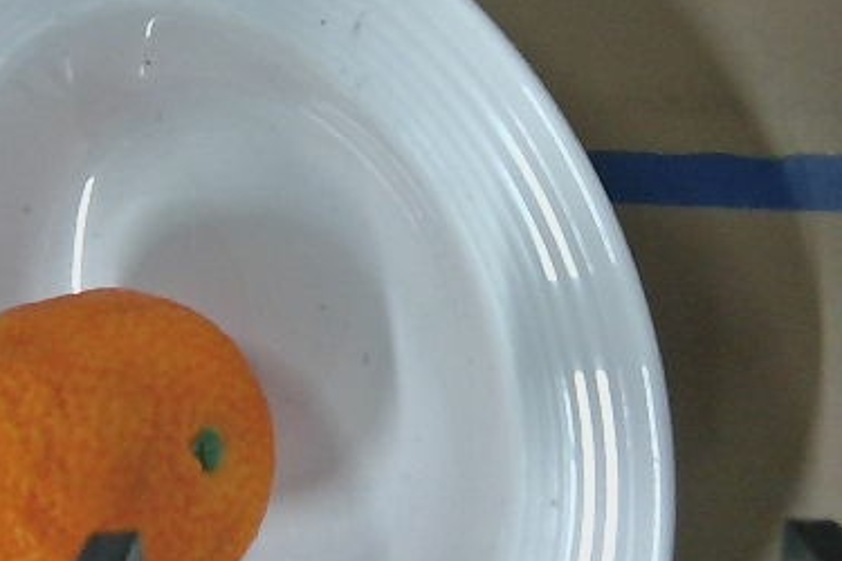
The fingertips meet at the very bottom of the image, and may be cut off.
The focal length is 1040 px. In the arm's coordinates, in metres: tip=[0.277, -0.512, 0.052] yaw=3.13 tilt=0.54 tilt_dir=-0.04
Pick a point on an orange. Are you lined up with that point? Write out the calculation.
Orange: at (102, 409)
Going straight down, the gripper lands at: (534, 485)
Error right in the picture ≈ -0.072 m
Error up in the picture ≈ 0.012 m
Picture right, in the arm's axes = (cos(yaw), sin(yaw)) = (cos(3.13), sin(3.13)) = (-1.000, 0.012)
Picture up, in the arm's axes = (-sin(yaw), cos(yaw)) = (-0.012, -1.000)
Move = error right × picture right + error up × picture up = -0.072 × (-1.000, 0.012) + 0.012 × (-0.012, -1.000) = (0.072, -0.013) m
Target = tip + move = (0.277, -0.512) + (0.072, -0.013) = (0.349, -0.525) m
Length of the move = √(0.072² + (-0.013)²) = 0.073 m
Lined up (within 0.02 m)? 0.073 ≥ 0.02, so no
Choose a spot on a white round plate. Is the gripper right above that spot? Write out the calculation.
White round plate: at (174, 77)
Going straight down, the gripper lands at: (534, 485)
Error right in the picture ≈ -0.086 m
Error up in the picture ≈ 0.074 m
Picture right, in the arm's axes = (cos(yaw), sin(yaw)) = (cos(3.13), sin(3.13)) = (-1.000, 0.012)
Picture up, in the arm's axes = (-sin(yaw), cos(yaw)) = (-0.012, -1.000)
Move = error right × picture right + error up × picture up = -0.086 × (-1.000, 0.012) + 0.074 × (-0.012, -1.000) = (0.085, -0.075) m
Target = tip + move = (0.277, -0.512) + (0.085, -0.075) = (0.362, -0.587) m
Length of the move = √(0.085² + (-0.075)²) = 0.113 m
Lined up (within 0.02 m)? 0.113 ≥ 0.02, so no
